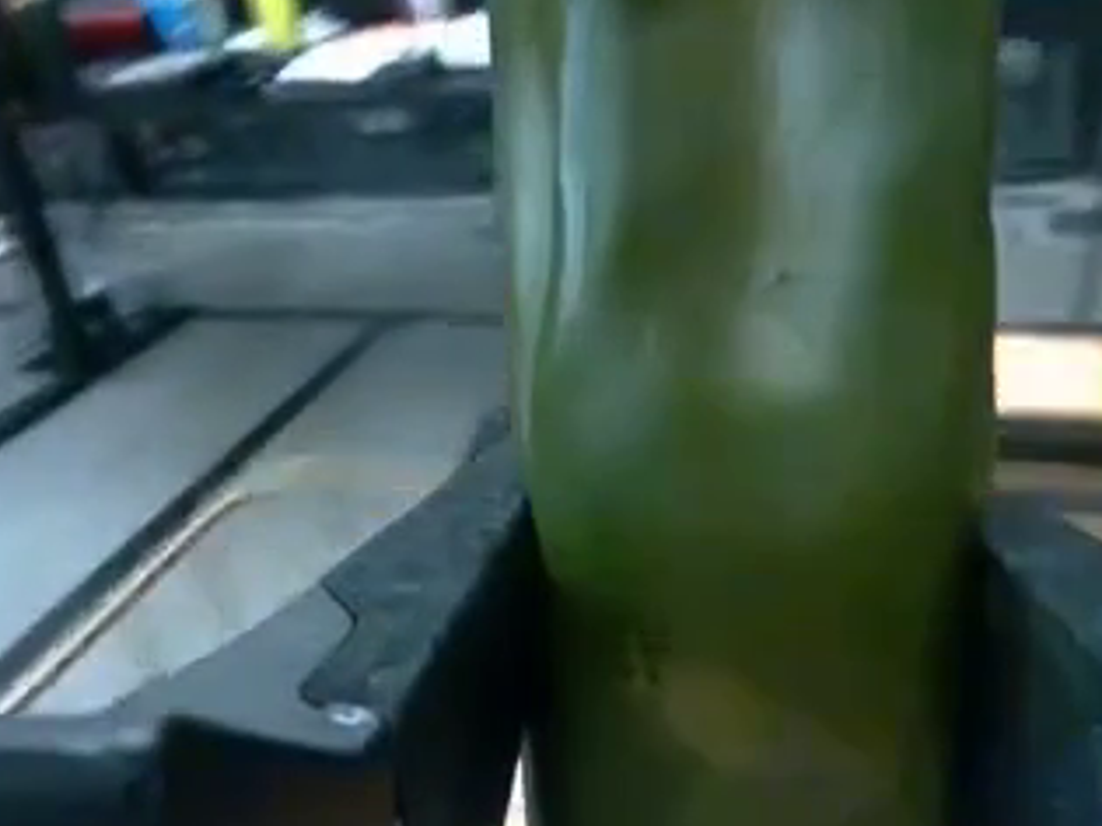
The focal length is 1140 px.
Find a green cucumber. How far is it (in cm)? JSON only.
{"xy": [743, 176], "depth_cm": 7.5}
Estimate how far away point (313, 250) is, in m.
3.28
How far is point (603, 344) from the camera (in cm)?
7.8
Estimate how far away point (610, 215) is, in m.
0.08
